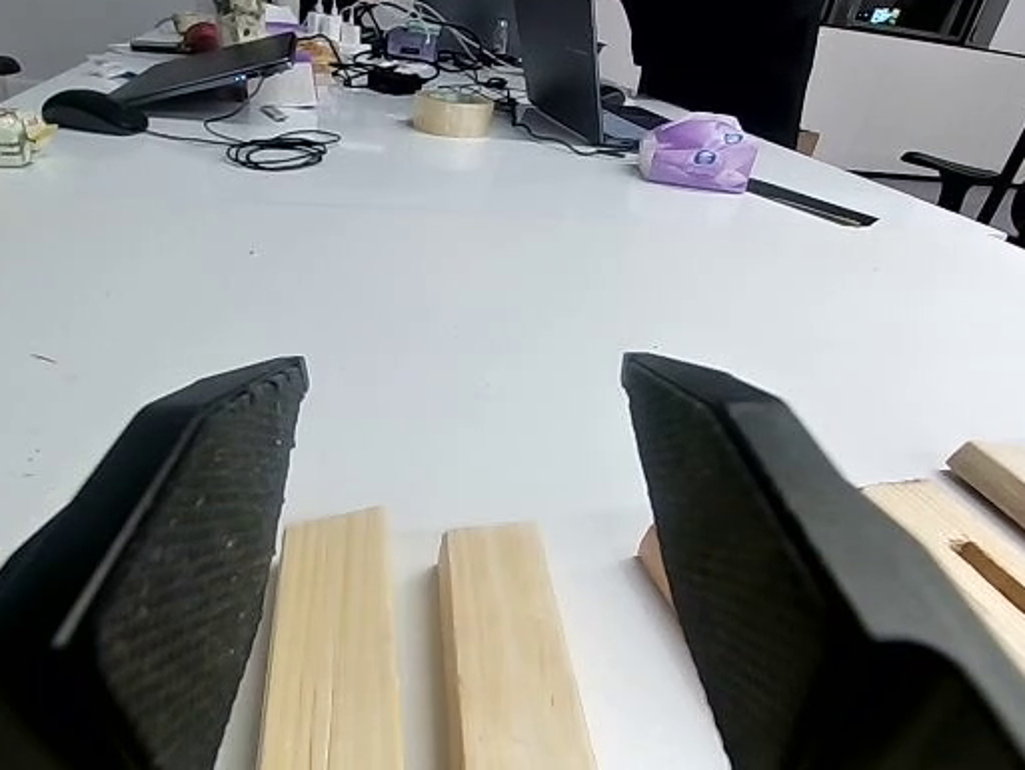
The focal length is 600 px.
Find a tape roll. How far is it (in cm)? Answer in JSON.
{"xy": [458, 115], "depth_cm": 81.1}
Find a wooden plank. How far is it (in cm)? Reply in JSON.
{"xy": [516, 719], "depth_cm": 15.7}
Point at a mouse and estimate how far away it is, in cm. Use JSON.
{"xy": [90, 111], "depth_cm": 63.4}
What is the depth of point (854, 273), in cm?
53.2
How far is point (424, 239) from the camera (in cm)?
48.9
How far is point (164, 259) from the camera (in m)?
0.400
